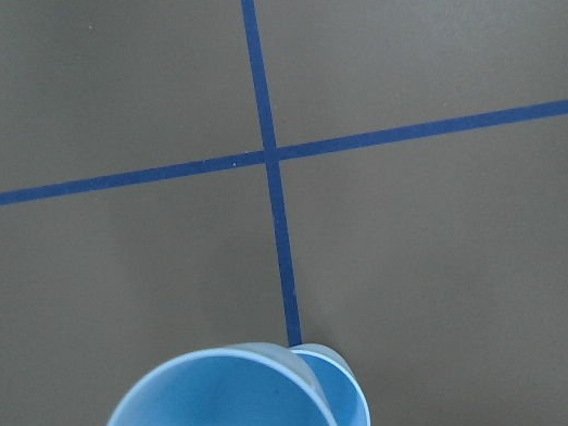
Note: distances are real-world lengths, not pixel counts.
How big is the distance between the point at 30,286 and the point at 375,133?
0.997 feet

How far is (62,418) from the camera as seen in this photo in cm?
41.2

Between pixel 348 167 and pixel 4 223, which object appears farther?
pixel 4 223

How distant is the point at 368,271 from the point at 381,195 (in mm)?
59

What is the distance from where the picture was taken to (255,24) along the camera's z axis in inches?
15.55

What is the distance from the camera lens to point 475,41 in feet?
1.221

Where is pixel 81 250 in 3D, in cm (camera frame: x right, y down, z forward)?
(-16.3, 3.0, 41.1)

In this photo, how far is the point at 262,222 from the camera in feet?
1.286

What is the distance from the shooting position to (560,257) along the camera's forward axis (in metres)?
0.363

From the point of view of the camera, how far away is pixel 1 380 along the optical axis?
41.9 centimetres

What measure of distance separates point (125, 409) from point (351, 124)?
0.261 meters

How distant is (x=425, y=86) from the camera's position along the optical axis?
376 mm

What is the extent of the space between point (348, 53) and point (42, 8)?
0.847 feet

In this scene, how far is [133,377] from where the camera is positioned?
0.405 m

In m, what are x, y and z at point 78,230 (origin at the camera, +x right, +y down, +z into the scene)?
(-0.166, 0.014, 0.412)

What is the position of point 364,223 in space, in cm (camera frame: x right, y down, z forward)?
(6.1, 0.8, 38.1)

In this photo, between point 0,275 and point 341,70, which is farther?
point 0,275

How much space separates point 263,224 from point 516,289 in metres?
0.195

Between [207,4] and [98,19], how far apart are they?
9.3cm

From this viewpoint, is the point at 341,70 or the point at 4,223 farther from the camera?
the point at 4,223

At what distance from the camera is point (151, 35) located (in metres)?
0.406
